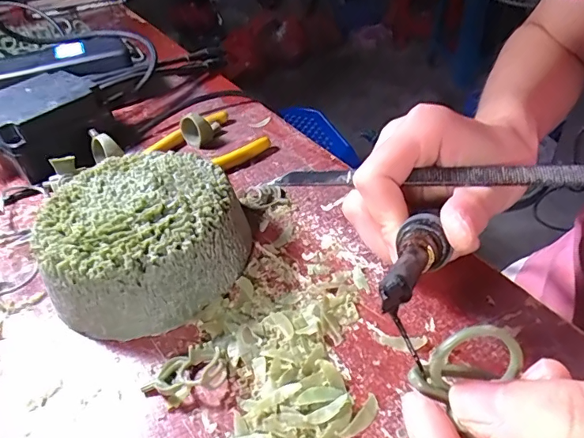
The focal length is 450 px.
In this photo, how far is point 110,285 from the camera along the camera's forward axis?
20.0 cm

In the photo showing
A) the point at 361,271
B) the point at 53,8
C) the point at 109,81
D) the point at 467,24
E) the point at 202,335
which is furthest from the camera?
the point at 467,24

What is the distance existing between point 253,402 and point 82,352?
0.299 feet

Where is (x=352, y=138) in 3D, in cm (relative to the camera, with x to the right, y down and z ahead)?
(22.9, -30.2, 170.9)

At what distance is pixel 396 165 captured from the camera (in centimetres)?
20.0

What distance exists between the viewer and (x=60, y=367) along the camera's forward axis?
0.689 feet

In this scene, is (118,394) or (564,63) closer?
(118,394)

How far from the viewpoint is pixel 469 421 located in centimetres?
10.8

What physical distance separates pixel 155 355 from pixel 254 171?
15.2 centimetres

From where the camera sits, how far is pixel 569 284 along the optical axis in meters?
0.33

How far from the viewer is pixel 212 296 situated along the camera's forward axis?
0.23 m

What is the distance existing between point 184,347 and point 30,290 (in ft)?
0.33

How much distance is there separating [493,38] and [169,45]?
166.1 cm

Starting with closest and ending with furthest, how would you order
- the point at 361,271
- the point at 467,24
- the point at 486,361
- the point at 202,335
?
the point at 486,361 < the point at 202,335 < the point at 361,271 < the point at 467,24

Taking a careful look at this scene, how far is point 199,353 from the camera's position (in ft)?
0.67

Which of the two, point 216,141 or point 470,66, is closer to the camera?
point 216,141

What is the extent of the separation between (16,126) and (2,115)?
20 mm

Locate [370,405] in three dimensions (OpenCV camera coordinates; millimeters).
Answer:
(31, 74, 181)

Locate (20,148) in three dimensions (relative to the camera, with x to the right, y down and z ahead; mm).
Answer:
(-187, -49, 309)

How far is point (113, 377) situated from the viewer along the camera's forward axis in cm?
20.2

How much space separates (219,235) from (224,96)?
0.21 meters

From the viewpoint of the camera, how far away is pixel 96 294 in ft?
0.67

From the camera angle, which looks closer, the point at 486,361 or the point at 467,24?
the point at 486,361
